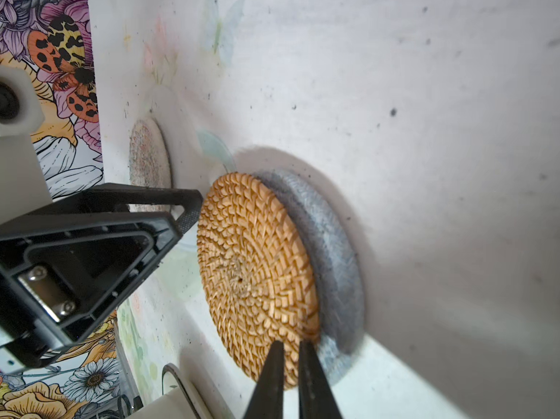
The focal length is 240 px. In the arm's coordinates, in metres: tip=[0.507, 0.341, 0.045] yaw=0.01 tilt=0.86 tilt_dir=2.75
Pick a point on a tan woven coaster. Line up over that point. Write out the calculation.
Tan woven coaster: at (253, 262)
Where the gripper would land: (318, 331)
Offset right in the image ≈ -0.034 m
Offset up in the image ≈ 0.023 m
Image right, in the arm's axes = (cos(yaw), sin(yaw)) = (cos(0.01), sin(0.01)) = (1.000, 0.010)
Image up, in the arm's axes = (-sin(yaw), cos(yaw)) = (-0.010, 1.000)
Move = offset right · image right + offset up · image up = -0.034 · (1.000, 0.010) + 0.023 · (-0.010, 1.000) = (-0.034, 0.023) m
Goal = tip + move = (0.507, 0.341) + (-0.034, 0.023) = (0.473, 0.364) m
Length of the move = √((-0.034)² + 0.023²) = 0.041 m
Lined up to begin with (within 0.02 m)? 0.041 ≥ 0.02, so no
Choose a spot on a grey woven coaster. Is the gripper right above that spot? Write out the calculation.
Grey woven coaster: at (333, 254)
Where the gripper would land: (318, 331)
Offset right in the image ≈ 0.006 m
Offset up in the image ≈ 0.034 m
Image right, in the arm's axes = (cos(yaw), sin(yaw)) = (cos(0.01), sin(0.01)) = (1.000, 0.010)
Image up, in the arm's axes = (-sin(yaw), cos(yaw)) = (-0.010, 1.000)
Move = offset right · image right + offset up · image up = 0.006 · (1.000, 0.010) + 0.034 · (-0.010, 1.000) = (0.006, 0.034) m
Goal = tip + move = (0.507, 0.341) + (0.006, 0.034) = (0.513, 0.375) m
Length of the move = √(0.006² + 0.034²) = 0.035 m
Lined up (within 0.02 m)? 0.035 ≥ 0.02, so no
